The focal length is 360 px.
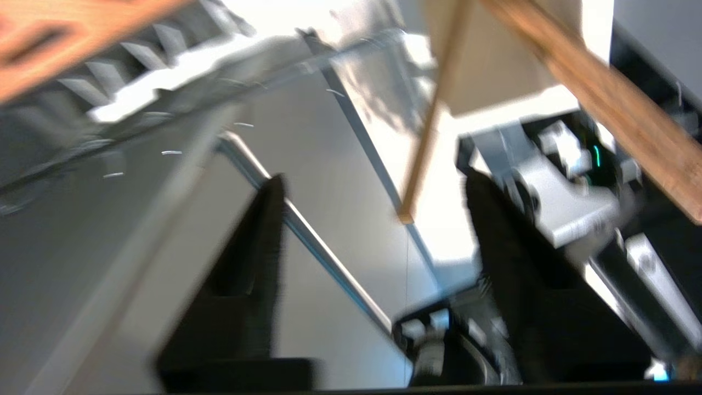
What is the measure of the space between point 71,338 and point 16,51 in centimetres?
19.9

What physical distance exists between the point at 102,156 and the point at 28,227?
0.307ft

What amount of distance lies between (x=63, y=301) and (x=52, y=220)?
90 mm

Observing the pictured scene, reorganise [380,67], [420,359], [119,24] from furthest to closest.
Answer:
[380,67] > [420,359] > [119,24]

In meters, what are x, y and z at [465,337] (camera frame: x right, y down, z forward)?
(0.139, 0.163, 0.431)

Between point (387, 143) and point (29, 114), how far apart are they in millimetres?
714

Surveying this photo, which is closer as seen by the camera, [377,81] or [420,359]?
[420,359]

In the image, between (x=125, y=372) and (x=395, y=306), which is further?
(x=395, y=306)

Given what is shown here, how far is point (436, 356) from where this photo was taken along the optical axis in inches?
16.63

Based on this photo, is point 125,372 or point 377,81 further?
point 377,81

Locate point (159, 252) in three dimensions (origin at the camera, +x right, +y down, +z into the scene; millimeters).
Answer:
(-173, 45, 320)

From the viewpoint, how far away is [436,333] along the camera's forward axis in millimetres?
446

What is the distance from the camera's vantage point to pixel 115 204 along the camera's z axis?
0.341 m

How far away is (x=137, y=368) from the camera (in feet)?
0.895

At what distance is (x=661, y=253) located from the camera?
0.296 m

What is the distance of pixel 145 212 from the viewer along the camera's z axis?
338 millimetres

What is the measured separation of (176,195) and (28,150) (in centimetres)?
12.6

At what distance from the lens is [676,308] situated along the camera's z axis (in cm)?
30.2

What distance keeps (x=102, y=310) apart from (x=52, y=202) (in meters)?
0.135

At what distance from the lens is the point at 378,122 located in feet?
2.805

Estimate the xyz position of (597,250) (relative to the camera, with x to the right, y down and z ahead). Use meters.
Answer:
(0.222, 0.043, 0.317)

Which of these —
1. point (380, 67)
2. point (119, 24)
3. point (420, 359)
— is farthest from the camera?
point (380, 67)

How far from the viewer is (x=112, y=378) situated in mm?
256
